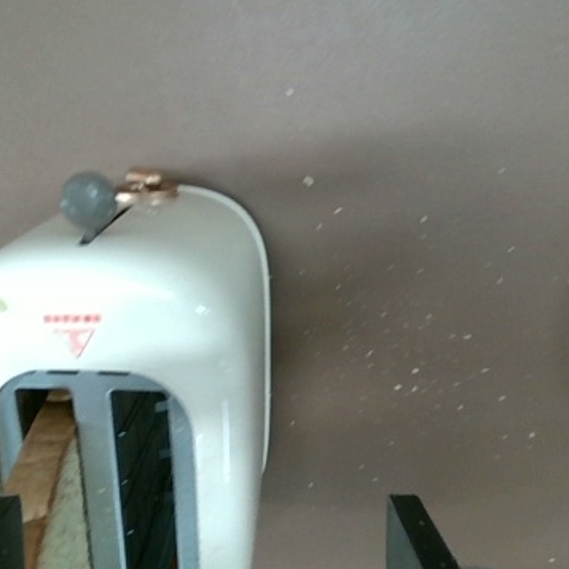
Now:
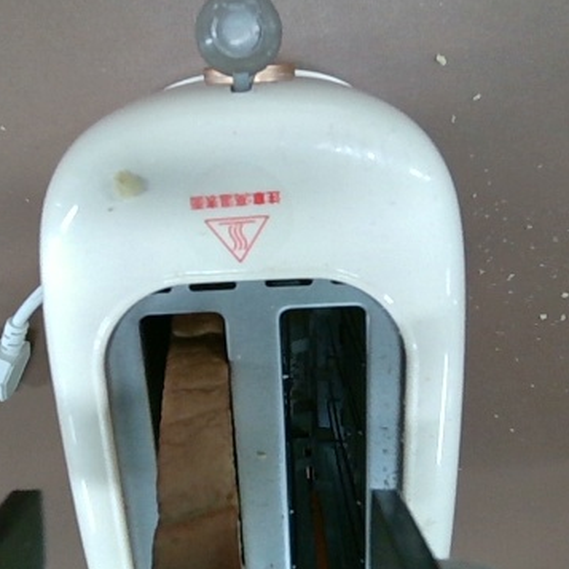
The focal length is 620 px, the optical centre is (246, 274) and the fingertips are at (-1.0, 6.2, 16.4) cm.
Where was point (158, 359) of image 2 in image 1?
[31, 417]
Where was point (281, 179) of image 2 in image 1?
[102, 307]
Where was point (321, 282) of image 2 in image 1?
[134, 374]
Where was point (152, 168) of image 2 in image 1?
[17, 295]
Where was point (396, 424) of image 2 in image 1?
[189, 476]
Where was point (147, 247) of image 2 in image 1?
[15, 345]
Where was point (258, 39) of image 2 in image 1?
[98, 207]
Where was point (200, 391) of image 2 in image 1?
[46, 443]
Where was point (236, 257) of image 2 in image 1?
[74, 355]
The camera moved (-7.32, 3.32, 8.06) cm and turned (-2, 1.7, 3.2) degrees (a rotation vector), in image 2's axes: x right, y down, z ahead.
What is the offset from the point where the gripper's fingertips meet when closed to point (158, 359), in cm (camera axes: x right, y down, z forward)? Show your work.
In image 1: (31, 417)
Lens distortion: small
With the camera's turn undone = (31, 417) rotated by (2, -1.7, -3.2) degrees = (20, 408)
Disparity in x = 20 - 158 = -138 px
Pixels from centre = 20 - 246 = -226 px
Depth = (focal length * move right - pixels from centre * move ahead) / disparity = (620 * (-7.32) - (-226) * 8.06) / (-138) = (-4538.4 - (-1821.56)) / (-138) = -2716.84 / (-138) = 19.7 cm
Right of the camera = (x - centre x) * depth / focal length = (158 - 246) * 19.7 / 620 = -2.8 cm
Down from the camera = (y - centre y) * depth / focal length = (359 - 274) * 19.7 / 620 = 2.7 cm
Offset = (right, down, depth) - fingertips = (-2.8, 2.7, 19.7) - (-1.0, 6.2, 16.4) = (-1.8, -3.5, 3.3) cm
If I closed now, would that point be between the fingertips? no
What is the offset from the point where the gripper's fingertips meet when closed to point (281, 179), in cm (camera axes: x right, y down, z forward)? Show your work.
In image 1: (102, 307)
Lens distortion: small
With the camera's turn undone = (102, 307) rotated by (2, -1.7, -3.2) degrees = (84, 294)
Disparity in x = 84 - 281 = -197 px
Pixels from centre = 84 - 246 = -162 px
Depth = (focal length * move right - pixels from centre * move ahead) / disparity = (620 * (-7.32) - (-162) * 8.06) / (-197) = (-4538.4 - (-1305.72)) / (-197) = -3232.68 / (-197) = 16.4 cm
Right of the camera = (x - centre x) * depth / focal length = (281 - 246) * 16.4 / 620 = 0.9 cm
Down from the camera = (y - centre y) * depth / focal length = (179 - 274) * 16.4 / 620 = -2.5 cm
Offset = (right, down, depth) - fingertips = (0.9, -2.5, 16.4) - (-1.0, 6.2, 16.4) = (1.9, -8.7, 0.0) cm
If I closed now, would that point be between the fingertips? no
